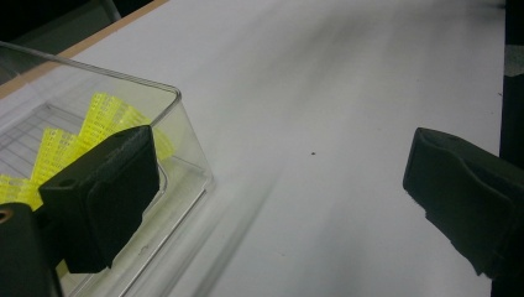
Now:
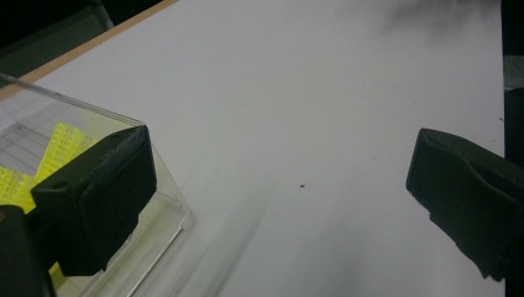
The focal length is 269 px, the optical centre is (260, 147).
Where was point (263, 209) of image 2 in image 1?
[278, 174]
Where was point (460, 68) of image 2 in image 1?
[463, 51]
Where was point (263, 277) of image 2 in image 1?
[280, 229]
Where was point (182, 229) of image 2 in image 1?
[204, 191]
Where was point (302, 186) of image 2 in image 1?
[313, 153]
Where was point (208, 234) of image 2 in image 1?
[228, 195]
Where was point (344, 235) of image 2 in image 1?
[351, 195]
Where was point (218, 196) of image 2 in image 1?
[236, 163]
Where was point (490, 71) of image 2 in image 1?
[491, 52]
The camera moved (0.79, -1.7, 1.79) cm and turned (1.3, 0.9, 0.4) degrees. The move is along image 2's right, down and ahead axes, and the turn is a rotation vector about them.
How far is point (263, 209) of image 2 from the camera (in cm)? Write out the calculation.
In image 1: (278, 174)
Lens distortion: small
With the camera's turn undone = (278, 174) rotated by (-1.3, -0.9, -0.4) degrees = (274, 180)
Shift in y = 180 - 209 = -29 px
Pixels from centre = 180 - 147 = 33 px
Depth = (focal length × move down - pixels from centre × move ahead) / shift = (269 × (-1.7) - 33 × 1.79) / (-29) = (-457.3 - 59.07) / (-29) = -516.37 / (-29) = 17.8 cm
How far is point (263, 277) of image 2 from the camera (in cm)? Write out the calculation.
In image 1: (280, 229)
Lens distortion: small
With the camera's turn undone = (280, 229) rotated by (-1.3, -0.9, -0.4) degrees = (276, 235)
Shift in y = 235 - 277 = -42 px
Pixels from centre = 235 - 147 = 88 px
Depth = (focal length × move down - pixels from centre × move ahead) / shift = (269 × (-1.7) - 88 × 1.79) / (-42) = (-457.3 - 157.52) / (-42) = -614.82 / (-42) = 14.6 cm
